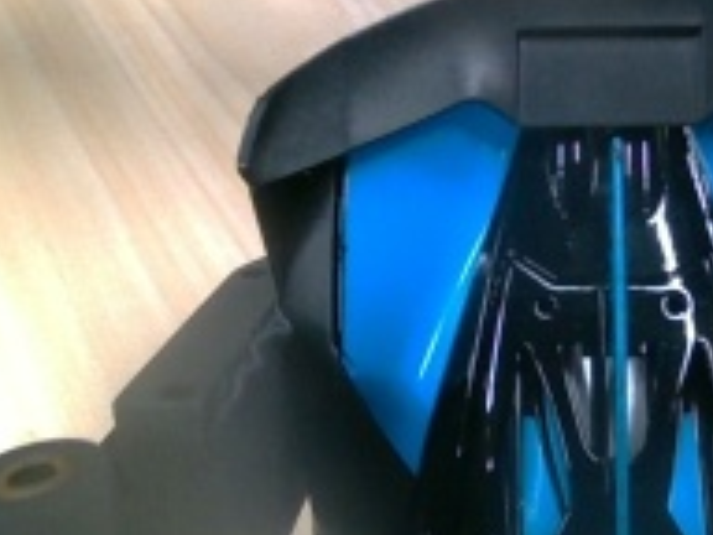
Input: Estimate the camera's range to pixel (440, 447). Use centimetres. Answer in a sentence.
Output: The camera is separated from pixel (440, 447) by 7.7cm.
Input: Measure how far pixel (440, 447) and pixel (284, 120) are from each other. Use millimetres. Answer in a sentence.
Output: Taking depth into account, pixel (440, 447) and pixel (284, 120) are 33mm apart.
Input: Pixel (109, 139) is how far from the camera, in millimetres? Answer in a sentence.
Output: From the lens, pixel (109, 139) is about 218mm away.
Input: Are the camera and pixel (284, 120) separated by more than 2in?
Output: yes
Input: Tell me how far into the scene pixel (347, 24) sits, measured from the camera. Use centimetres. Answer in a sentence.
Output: Along the camera's viewing axis, pixel (347, 24) is 21.6cm out.
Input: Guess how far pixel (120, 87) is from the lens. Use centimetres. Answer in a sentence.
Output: The distance between the lens and pixel (120, 87) is 22.4cm.
